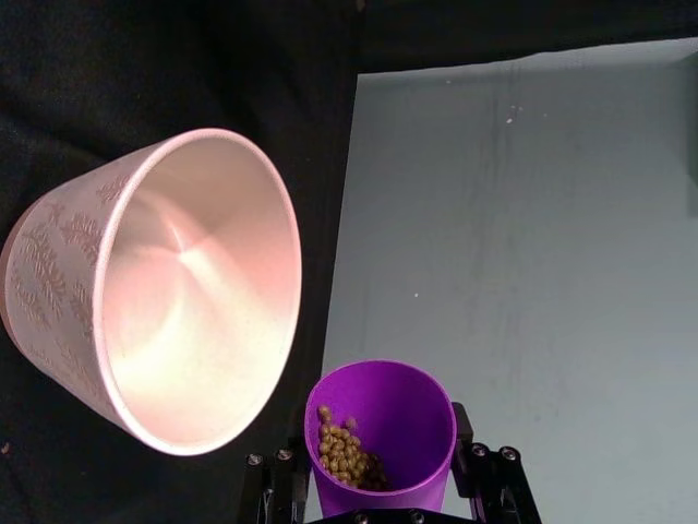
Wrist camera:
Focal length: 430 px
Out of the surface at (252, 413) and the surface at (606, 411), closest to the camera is the surface at (252, 413).
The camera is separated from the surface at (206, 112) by 282 mm.
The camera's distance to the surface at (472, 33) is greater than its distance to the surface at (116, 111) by 499 mm.
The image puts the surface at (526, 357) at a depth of 677 mm.
